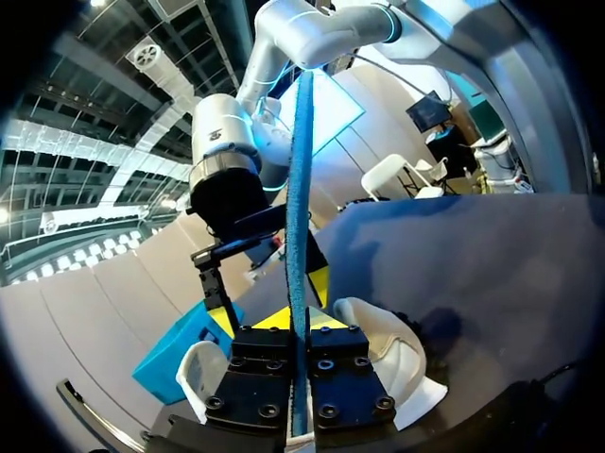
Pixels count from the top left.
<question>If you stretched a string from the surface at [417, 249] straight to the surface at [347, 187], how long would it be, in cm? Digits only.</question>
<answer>185.3</answer>
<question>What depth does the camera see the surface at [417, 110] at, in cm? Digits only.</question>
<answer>172.4</answer>
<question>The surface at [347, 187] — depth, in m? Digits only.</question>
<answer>2.059</answer>
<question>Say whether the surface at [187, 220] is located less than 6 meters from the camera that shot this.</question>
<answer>yes</answer>
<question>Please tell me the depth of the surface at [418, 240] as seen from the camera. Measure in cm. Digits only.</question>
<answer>31.8</answer>
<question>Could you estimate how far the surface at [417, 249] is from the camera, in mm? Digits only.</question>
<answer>300</answer>
